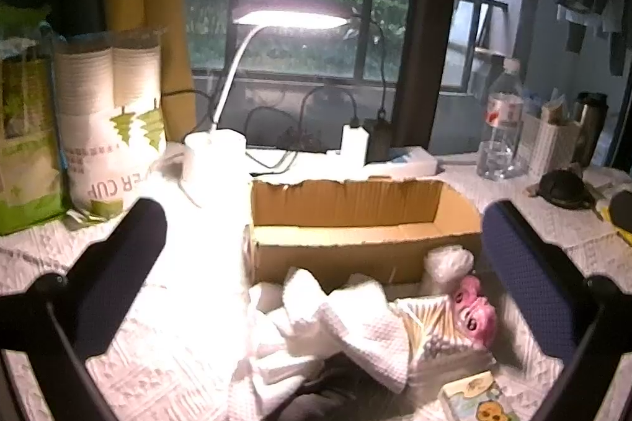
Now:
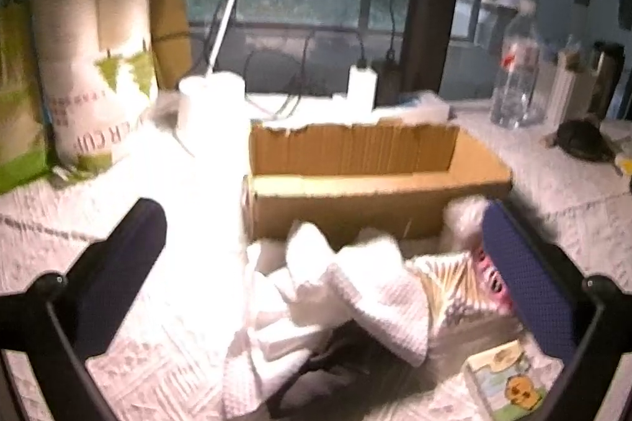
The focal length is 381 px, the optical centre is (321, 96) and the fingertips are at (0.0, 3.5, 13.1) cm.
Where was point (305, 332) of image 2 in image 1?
[300, 361]
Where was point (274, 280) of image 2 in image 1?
[272, 318]
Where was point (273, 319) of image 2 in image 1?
[271, 350]
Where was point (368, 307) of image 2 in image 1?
[354, 341]
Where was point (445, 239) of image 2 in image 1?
[426, 284]
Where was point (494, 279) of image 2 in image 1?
[469, 318]
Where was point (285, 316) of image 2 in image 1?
[283, 349]
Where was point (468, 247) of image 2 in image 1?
[447, 291]
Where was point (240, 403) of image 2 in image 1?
[243, 420]
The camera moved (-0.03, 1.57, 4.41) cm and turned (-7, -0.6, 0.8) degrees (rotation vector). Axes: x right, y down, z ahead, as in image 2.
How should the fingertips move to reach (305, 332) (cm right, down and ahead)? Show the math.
Match in image 1: (300, 361)
Lens distortion: too large to triangulate
Depth ≈ 21.3 cm
Right of the camera ≈ -1.0 cm
Down from the camera ≈ 15.4 cm
Offset = (right, down, depth) − fingertips = (-1.0, 15.4, 21.3) − (0.0, 3.5, 13.1) = (-1.0, 11.9, 8.2) cm
Between the fingers? no
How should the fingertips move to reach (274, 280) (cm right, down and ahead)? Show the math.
Match in image 1: (272, 318)
Lens distortion: too large to triangulate
Depth ≈ 25.7 cm
Right of the camera ≈ -3.5 cm
Down from the camera ≈ 13.7 cm
Offset = (right, down, depth) − fingertips = (-3.5, 13.7, 25.7) − (0.0, 3.5, 13.1) = (-3.5, 10.2, 12.6) cm
Between the fingers? no
